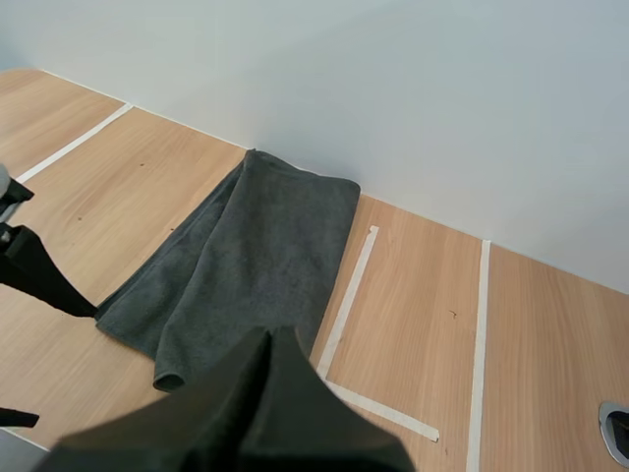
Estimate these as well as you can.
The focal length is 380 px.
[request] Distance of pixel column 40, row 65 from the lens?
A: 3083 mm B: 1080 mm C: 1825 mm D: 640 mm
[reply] D: 640 mm
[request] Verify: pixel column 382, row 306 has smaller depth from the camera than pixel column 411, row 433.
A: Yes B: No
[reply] B: No
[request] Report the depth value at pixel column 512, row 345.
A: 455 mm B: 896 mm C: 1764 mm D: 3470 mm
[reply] A: 455 mm
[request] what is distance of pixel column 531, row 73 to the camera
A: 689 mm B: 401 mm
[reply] B: 401 mm
